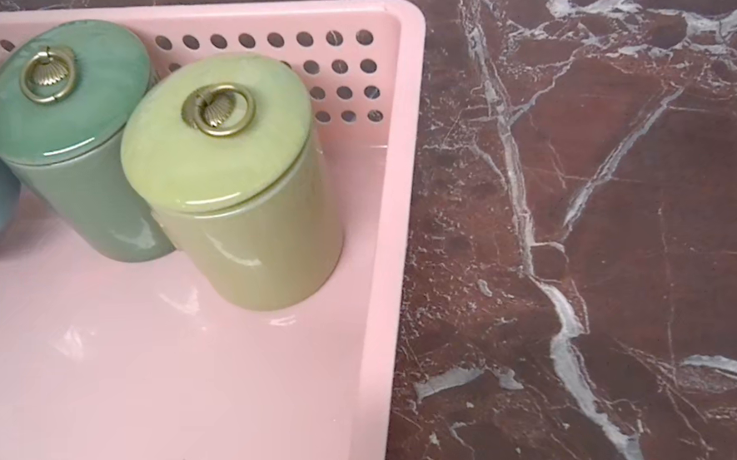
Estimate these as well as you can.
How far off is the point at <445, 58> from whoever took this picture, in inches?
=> 15in
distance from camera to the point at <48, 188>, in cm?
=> 26cm
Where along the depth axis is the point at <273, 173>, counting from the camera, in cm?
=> 22cm
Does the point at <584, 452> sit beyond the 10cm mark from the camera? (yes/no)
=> Yes
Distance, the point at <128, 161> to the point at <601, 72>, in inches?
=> 11in
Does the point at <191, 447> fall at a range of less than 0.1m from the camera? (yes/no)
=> No
